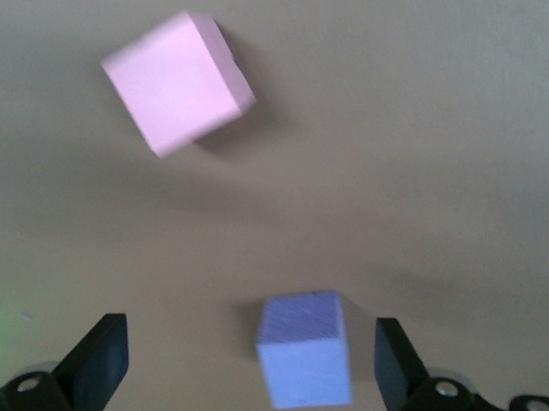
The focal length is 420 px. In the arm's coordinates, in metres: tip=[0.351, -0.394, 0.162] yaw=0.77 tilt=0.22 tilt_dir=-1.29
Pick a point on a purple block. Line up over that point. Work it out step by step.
Purple block: at (303, 362)
Going straight down, the gripper lands at: (287, 200)
Offset right in the image ≈ 0.014 m
Offset up in the image ≈ -0.097 m
Image right, in the arm's axes = (cos(yaw), sin(yaw)) = (cos(0.77), sin(0.77)) = (0.718, 0.696)
Image up, in the arm's axes = (-sin(yaw), cos(yaw)) = (-0.696, 0.718)
Move = offset right × image right + offset up × image up = 0.014 × (0.718, 0.696) + (-0.097) × (-0.696, 0.718) = (0.078, -0.060) m
New position = tip + move = (0.351, -0.394) + (0.078, -0.060) = (0.429, -0.454) m
Distance to move = √(0.078² + (-0.060)²) = 0.098 m
Lined up before moving (within 0.02 m)? 0.098 ≥ 0.02, so no
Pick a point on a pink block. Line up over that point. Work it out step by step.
Pink block: at (178, 79)
Going straight down, the gripper lands at: (287, 200)
Offset right in the image ≈ -0.056 m
Offset up in the image ≈ 0.095 m
Image right, in the arm's axes = (cos(yaw), sin(yaw)) = (cos(0.77), sin(0.77)) = (0.718, 0.696)
Image up, in the arm's axes = (-sin(yaw), cos(yaw)) = (-0.696, 0.718)
Move = offset right × image right + offset up × image up = -0.056 × (0.718, 0.696) + 0.095 × (-0.696, 0.718) = (-0.106, 0.029) m
New position = tip + move = (0.351, -0.394) + (-0.106, 0.029) = (0.245, -0.365) m
Distance to move = √((-0.106)² + 0.029²) = 0.110 m
Lined up before moving (within 0.02 m)? 0.110 ≥ 0.02, so no
